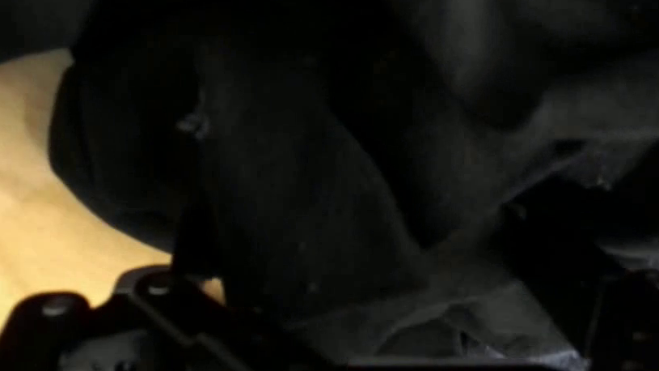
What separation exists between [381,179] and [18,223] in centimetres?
12.9

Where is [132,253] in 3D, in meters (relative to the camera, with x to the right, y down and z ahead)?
(-0.067, 0.023, 0.197)

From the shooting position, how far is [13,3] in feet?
0.446

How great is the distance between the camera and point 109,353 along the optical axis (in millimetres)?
106

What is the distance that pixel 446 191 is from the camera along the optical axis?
122 millimetres

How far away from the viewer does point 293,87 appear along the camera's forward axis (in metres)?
0.130

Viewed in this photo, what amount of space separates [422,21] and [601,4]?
3.1cm

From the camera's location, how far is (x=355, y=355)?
13.8 cm

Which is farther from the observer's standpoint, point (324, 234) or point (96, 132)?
point (96, 132)

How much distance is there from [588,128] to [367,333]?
0.062m

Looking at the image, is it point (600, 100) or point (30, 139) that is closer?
point (600, 100)

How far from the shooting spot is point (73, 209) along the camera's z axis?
185 mm

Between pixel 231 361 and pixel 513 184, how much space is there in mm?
67

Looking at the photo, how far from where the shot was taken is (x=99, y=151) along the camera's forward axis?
14.8cm

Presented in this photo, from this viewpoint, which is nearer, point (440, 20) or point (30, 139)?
point (440, 20)

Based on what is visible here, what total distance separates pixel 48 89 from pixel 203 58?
0.058 meters

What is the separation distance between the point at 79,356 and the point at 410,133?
75 millimetres

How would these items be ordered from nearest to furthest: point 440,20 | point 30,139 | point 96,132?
point 440,20 → point 96,132 → point 30,139

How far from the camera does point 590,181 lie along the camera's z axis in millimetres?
143

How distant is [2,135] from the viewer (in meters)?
0.167

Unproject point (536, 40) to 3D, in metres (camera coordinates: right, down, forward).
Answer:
(0.038, -0.027, 0.113)

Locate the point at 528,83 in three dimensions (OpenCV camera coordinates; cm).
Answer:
(3.7, -1.9, 11.5)

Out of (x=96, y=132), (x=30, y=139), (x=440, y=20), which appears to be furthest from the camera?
(x=30, y=139)
